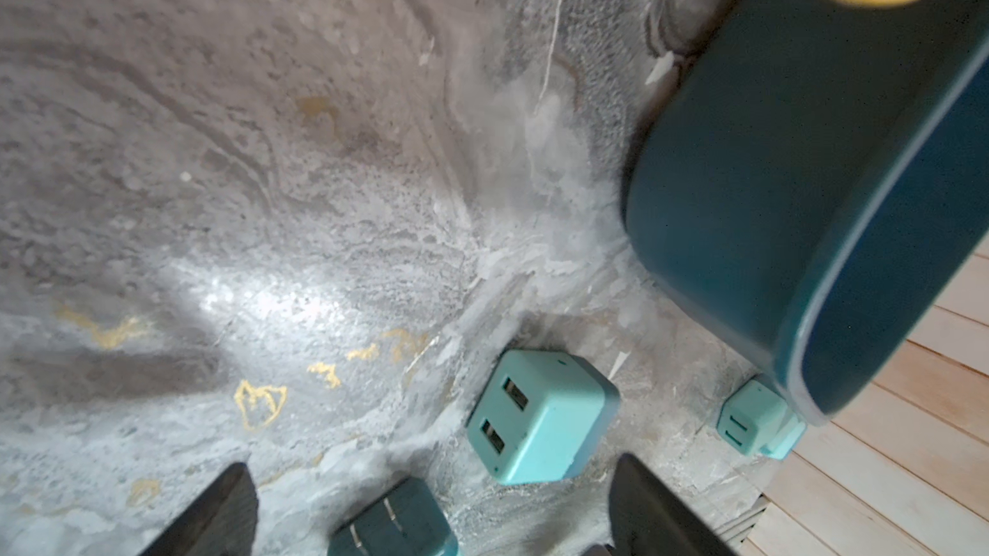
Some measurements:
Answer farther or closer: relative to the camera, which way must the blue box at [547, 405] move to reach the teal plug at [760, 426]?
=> farther
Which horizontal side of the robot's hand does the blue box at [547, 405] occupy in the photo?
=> right
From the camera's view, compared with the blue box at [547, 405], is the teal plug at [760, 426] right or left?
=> right
